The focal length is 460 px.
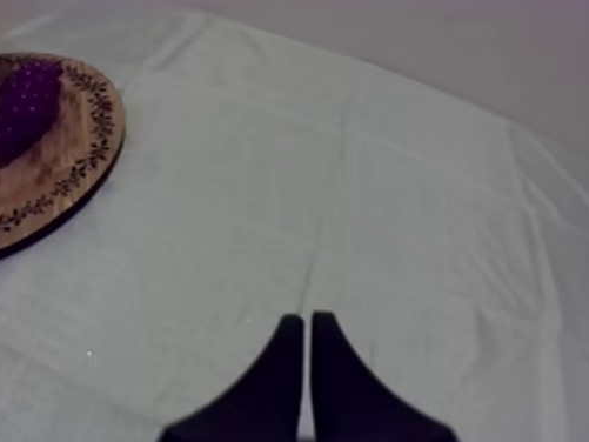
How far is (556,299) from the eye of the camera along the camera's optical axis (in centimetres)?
36.5

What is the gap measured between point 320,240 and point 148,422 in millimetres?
193

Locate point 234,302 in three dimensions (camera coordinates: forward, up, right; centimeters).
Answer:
(30.5, -5.5, -4.1)

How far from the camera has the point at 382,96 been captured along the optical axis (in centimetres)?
54.2

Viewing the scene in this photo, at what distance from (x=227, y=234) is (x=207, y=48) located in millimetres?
304

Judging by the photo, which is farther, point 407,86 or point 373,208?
point 407,86

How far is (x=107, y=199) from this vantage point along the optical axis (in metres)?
0.349

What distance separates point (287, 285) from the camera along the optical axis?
0.323m

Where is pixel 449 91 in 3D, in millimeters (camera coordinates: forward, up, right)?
(594, 182, 214)

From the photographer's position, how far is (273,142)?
0.439 metres

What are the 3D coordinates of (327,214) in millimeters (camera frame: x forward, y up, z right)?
(383, 5, 28)

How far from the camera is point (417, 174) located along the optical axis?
0.452 m

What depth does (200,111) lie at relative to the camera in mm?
453

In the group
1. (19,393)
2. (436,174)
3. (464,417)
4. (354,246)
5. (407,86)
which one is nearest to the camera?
(19,393)

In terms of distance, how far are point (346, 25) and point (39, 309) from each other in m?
0.506

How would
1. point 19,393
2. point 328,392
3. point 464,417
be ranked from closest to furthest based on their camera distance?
point 328,392 < point 19,393 < point 464,417

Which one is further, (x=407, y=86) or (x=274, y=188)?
(x=407, y=86)

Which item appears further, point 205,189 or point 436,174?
point 436,174

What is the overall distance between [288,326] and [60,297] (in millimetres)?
241

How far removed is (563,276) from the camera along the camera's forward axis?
38.9 centimetres

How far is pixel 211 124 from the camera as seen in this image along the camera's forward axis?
44.0 cm

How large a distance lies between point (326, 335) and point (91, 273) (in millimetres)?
253

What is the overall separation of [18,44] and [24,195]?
303 millimetres
